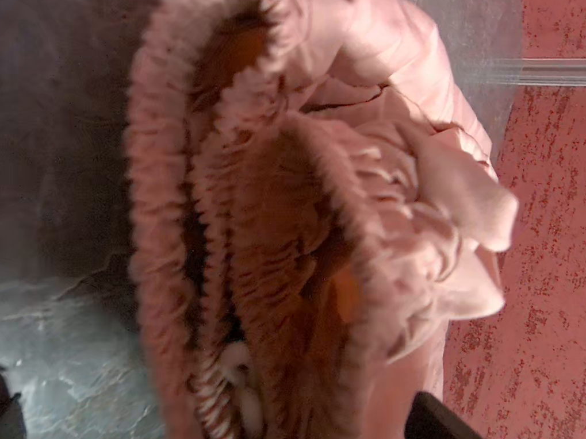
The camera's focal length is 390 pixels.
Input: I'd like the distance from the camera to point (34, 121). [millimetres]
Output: About 78 millimetres
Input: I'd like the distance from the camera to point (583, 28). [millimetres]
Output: About 689 millimetres
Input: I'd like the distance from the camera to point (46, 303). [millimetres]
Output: About 91 millimetres
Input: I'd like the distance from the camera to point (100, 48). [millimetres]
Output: About 87 millimetres
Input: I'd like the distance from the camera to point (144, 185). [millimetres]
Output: About 93 millimetres
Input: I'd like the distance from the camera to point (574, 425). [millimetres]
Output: About 714 millimetres
